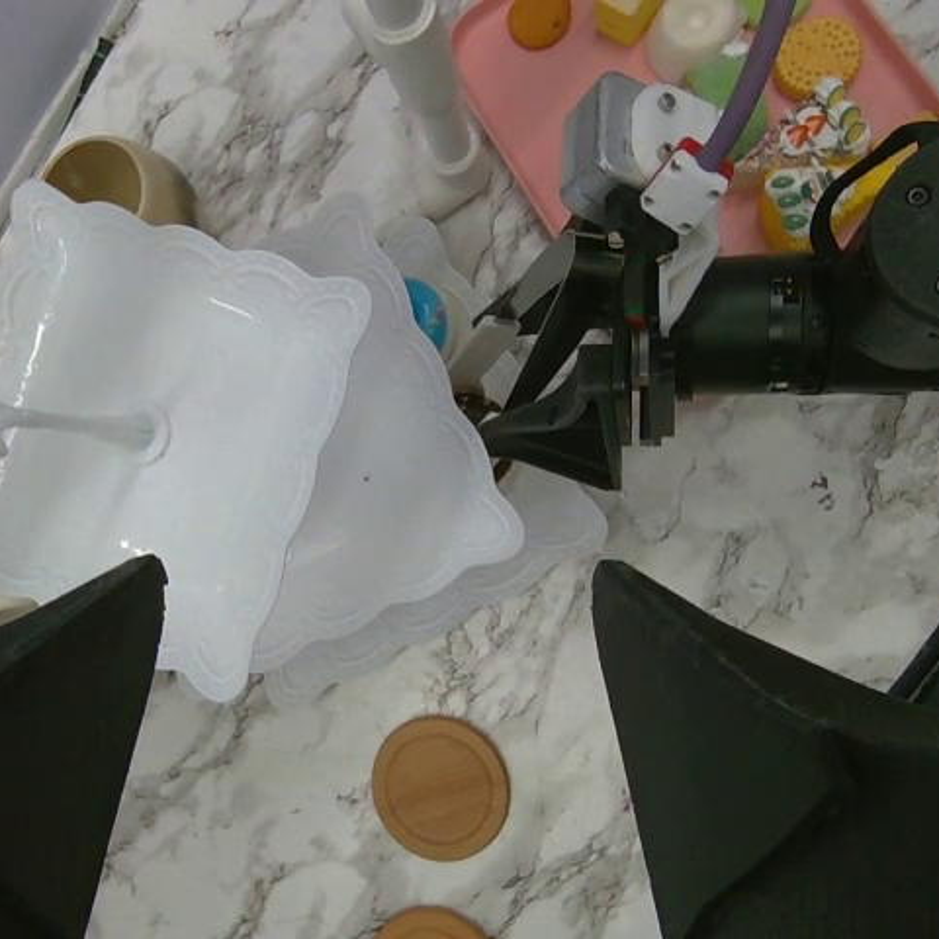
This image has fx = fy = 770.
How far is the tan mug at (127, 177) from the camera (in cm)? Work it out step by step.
Actual size ≈ 9.2 cm
Edges: (57, 156), (195, 199)
Size in the image = √((195 - 57)² + (199 - 156)²) = 145 px
Depth = focal length × actual size / size in the image = 770 × 9.2 / 145 = 48.9 cm
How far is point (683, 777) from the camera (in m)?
0.100
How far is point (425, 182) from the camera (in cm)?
48.9
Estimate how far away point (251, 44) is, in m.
0.571
